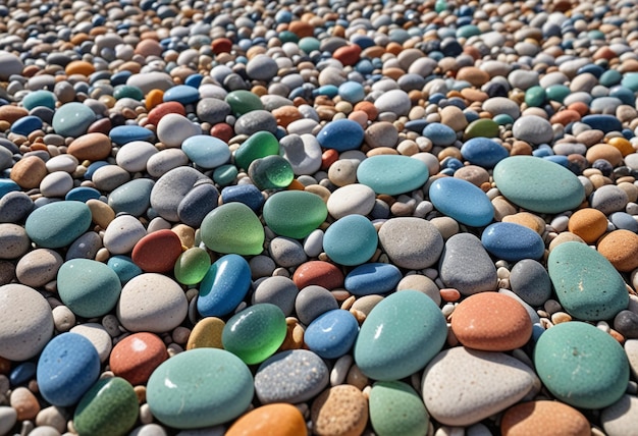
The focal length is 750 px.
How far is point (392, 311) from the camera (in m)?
0.369
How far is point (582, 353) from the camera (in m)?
0.351
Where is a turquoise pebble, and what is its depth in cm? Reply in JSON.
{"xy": [200, 388], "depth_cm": 34.2}
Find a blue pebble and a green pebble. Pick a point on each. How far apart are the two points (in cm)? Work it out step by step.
Blue pebble: at (67, 369), depth ≈ 34.9 cm
Green pebble: at (581, 365), depth ≈ 34.7 cm
Offset in the image plane ≈ 23.7 cm
Depth offset = 34.9 - 34.7 = 0.2 cm
Total distance = √(offset in the image plane² + depth offset²) = √(23.7² + 0.2²) = 23.7 cm
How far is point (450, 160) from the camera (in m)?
0.489
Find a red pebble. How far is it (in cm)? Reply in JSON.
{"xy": [138, 357], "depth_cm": 36.2}
